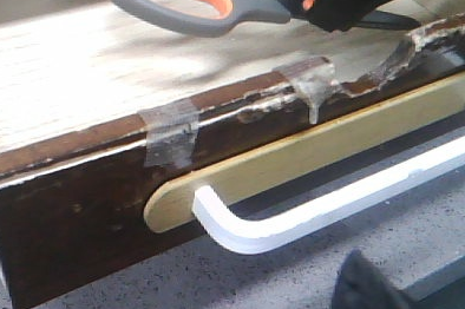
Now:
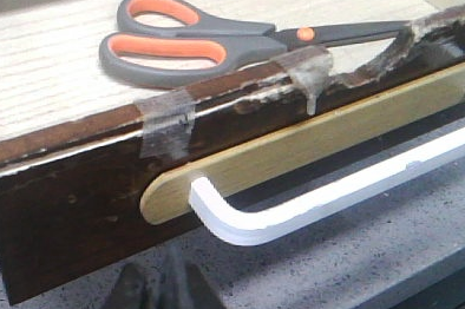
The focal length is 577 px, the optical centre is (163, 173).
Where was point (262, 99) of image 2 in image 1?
[265, 109]
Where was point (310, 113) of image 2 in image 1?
[313, 122]
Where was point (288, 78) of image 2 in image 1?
[290, 88]
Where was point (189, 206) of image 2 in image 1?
[193, 215]
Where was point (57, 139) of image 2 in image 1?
[62, 149]
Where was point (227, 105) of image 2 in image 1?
[230, 114]
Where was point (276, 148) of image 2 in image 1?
[279, 156]
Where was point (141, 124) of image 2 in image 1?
[145, 134]
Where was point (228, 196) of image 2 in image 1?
[231, 204]
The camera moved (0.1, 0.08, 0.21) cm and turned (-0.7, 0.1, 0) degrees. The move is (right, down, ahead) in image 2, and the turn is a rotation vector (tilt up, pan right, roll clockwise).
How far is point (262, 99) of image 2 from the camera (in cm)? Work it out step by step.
Match in image 1: (265, 109)
Lens distortion: small
Without the rotation = (265, 109) rotated by (0.7, -0.1, 0) degrees = (264, 102)
Disparity in y = 102 - 99 = 3 px, too small to triangulate
Depth ≈ 20.7 cm
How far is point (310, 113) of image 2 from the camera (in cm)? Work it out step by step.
Match in image 1: (313, 122)
Lens distortion: small
Without the rotation = (313, 122) rotated by (0.7, -0.1, 0) degrees = (312, 115)
Disparity in x = 312 - 310 = 2 px, too small to triangulate
Depth ≈ 22.3 cm
